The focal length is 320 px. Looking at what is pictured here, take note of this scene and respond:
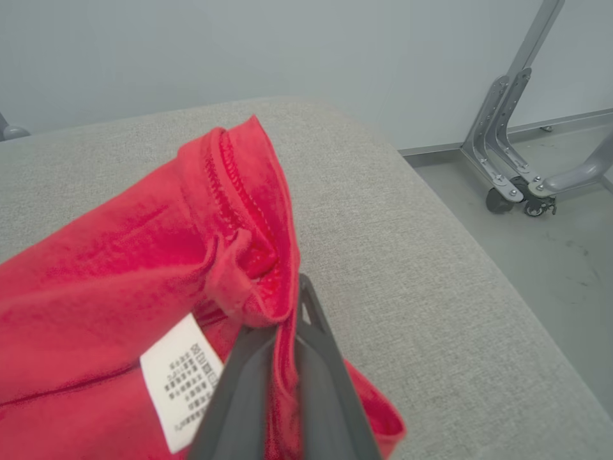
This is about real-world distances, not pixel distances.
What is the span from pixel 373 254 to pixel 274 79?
1.758 ft

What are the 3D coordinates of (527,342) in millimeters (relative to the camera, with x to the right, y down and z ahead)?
(119, 61, 175)

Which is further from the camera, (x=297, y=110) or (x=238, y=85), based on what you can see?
(x=238, y=85)

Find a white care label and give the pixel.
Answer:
(182, 377)

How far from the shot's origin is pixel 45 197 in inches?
8.39

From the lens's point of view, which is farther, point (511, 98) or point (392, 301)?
point (511, 98)

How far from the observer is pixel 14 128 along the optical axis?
53.0 cm

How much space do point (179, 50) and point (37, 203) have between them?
0.437m

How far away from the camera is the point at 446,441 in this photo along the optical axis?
139mm

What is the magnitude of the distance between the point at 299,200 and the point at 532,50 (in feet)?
2.673

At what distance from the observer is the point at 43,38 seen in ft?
1.509

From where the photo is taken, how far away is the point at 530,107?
2.941 feet

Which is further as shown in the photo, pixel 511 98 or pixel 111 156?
pixel 511 98

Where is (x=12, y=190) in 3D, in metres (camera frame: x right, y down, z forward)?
(-0.222, -0.031, 0.217)

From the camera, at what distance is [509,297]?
0.193m

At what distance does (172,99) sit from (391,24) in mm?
436

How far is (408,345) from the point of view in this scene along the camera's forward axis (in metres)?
0.166

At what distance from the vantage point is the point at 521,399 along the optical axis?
15.4 centimetres
